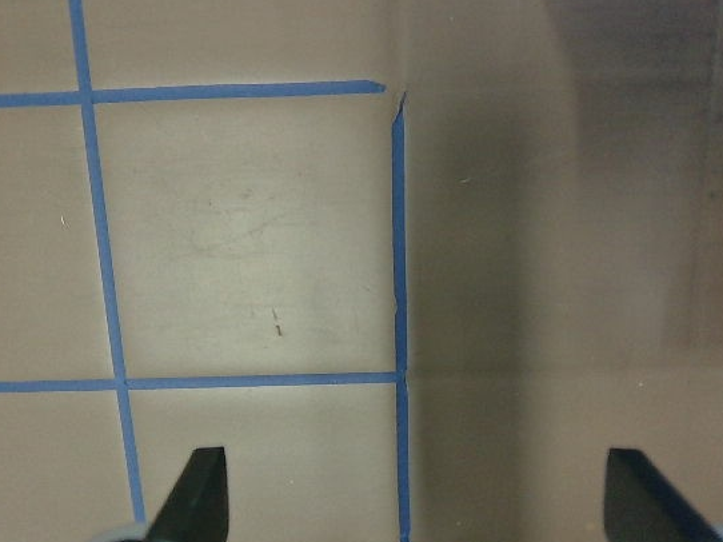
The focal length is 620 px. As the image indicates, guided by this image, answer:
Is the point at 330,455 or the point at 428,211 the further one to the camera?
the point at 330,455

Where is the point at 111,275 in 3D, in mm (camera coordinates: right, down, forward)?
(-205, 4, 504)

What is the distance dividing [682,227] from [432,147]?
0.679 ft

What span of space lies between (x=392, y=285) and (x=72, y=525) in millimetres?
368

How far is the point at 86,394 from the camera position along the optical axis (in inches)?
20.86

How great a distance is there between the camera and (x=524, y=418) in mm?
529

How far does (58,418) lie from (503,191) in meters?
0.424

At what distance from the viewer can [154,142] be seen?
479mm

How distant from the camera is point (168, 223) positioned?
0.494 metres

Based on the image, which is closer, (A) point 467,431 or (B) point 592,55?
(B) point 592,55

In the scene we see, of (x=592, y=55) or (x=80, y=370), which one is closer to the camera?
(x=592, y=55)

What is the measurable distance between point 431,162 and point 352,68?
9.3 centimetres

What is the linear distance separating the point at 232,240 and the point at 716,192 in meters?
0.382

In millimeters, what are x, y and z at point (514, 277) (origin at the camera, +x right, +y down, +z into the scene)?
(123, 5, 500)

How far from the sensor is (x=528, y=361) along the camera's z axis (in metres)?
0.516

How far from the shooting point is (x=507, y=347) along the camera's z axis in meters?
0.514

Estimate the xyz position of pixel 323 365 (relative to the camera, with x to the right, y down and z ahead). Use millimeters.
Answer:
(-32, 79, 520)

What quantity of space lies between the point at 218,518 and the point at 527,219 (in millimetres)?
400

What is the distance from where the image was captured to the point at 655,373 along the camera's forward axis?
0.517 m

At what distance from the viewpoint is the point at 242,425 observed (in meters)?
0.534

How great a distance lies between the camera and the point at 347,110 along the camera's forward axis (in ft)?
1.546
